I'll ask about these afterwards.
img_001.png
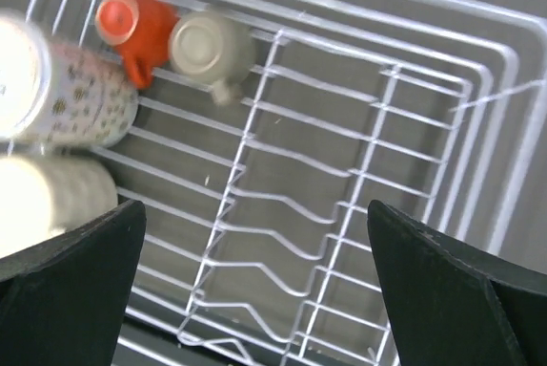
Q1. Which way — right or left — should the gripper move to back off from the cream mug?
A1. right

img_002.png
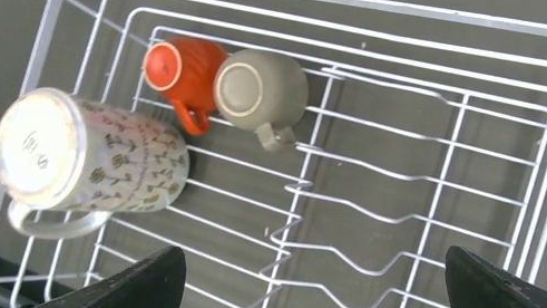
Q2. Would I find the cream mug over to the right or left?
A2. left

